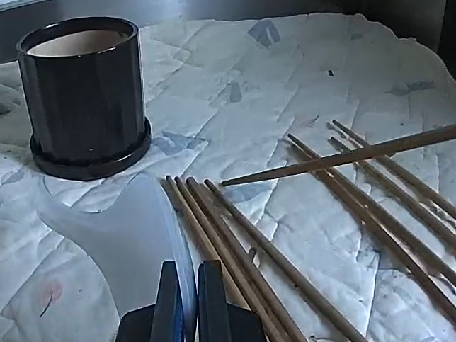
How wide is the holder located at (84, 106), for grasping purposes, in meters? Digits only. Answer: 0.100
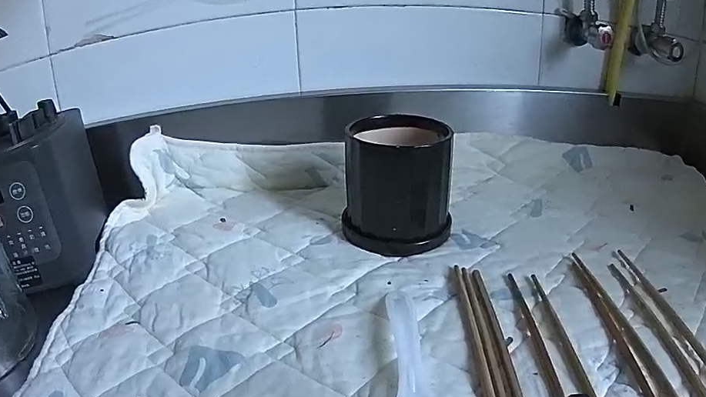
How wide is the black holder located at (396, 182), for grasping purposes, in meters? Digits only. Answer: 0.102
